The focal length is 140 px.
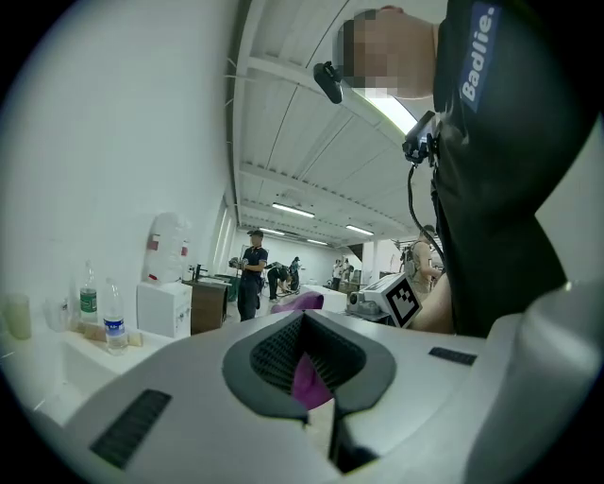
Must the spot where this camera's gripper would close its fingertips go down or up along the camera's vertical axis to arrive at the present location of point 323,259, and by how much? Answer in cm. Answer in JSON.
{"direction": "down", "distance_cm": 61.0}

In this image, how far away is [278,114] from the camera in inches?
60.04

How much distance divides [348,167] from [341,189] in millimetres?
759

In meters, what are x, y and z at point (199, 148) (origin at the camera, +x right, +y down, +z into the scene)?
(-1.005, -0.898, 1.040)

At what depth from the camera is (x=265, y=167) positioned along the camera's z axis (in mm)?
2701

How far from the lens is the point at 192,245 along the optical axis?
1474 millimetres

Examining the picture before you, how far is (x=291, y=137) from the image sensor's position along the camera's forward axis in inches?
75.33

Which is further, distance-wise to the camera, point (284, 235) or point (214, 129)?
point (284, 235)

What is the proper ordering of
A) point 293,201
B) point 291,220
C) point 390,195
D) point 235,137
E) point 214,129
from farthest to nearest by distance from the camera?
1. point 291,220
2. point 293,201
3. point 390,195
4. point 235,137
5. point 214,129

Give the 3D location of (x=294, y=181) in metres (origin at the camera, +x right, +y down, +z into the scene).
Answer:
(-0.197, -1.307, 2.943)

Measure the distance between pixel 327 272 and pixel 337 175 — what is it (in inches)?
144.05

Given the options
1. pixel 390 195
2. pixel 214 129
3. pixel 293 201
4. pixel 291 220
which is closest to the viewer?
pixel 214 129

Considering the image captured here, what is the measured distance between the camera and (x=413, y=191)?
2.538 meters

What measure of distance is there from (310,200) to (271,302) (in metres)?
3.012

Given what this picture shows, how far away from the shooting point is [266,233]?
4.943m

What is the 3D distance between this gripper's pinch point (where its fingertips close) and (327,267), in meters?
5.378

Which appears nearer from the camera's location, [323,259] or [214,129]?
[214,129]

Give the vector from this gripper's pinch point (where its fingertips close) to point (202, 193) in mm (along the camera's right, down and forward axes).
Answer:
(-1246, -649, 1359)

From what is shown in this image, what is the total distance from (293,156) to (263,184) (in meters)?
1.278

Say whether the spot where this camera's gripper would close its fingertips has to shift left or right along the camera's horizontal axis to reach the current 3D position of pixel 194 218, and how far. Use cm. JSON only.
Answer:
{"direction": "left", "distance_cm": 128.9}

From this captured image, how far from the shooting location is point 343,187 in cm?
302.6

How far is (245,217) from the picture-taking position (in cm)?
485.9

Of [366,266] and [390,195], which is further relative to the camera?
[366,266]

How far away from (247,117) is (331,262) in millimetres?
4988

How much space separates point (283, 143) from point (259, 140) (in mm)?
418

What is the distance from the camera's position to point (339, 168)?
2.465 m

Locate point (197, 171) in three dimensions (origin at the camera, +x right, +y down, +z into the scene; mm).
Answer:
(-1091, -725, 1172)
